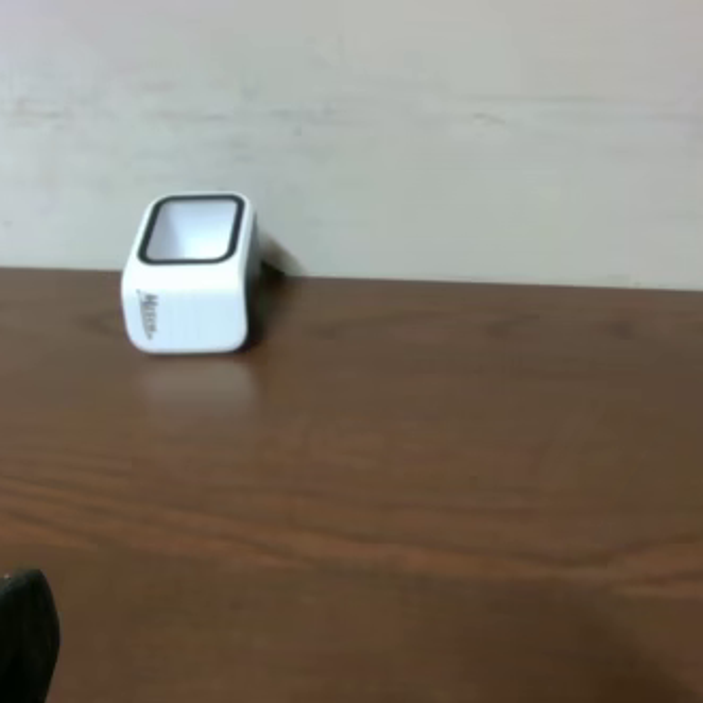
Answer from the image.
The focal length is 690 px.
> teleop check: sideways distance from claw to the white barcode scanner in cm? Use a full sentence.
The horizontal offset in the image from the tool tip to the white barcode scanner is 14.8 cm left.
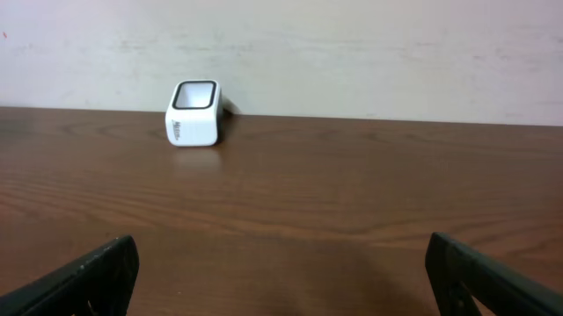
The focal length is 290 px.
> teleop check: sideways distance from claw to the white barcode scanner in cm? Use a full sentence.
The horizontal offset in the image from the tool tip to the white barcode scanner is 14.4 cm left.
